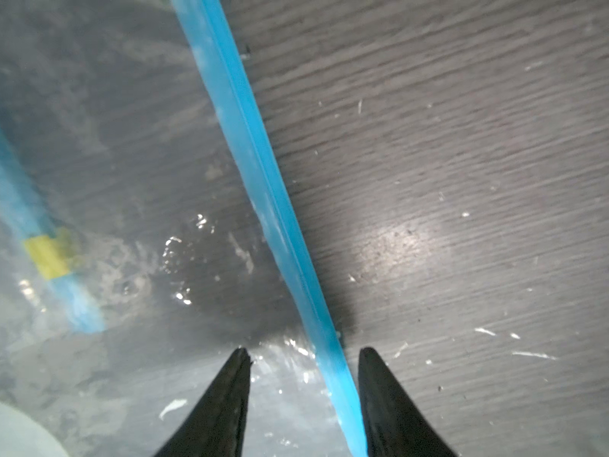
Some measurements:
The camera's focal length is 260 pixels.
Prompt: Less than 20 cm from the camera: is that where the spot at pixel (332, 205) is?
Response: Yes.

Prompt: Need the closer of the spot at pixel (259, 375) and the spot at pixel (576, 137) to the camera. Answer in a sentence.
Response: It looks like the spot at pixel (576, 137) is nearer.

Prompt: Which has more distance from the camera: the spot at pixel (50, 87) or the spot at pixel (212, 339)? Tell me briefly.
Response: the spot at pixel (212, 339)

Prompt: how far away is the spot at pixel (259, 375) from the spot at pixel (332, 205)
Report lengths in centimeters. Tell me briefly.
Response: Close to 7 cm.

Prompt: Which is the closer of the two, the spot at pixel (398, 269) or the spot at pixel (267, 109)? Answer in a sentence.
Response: Pretty sure it's the spot at pixel (267, 109).

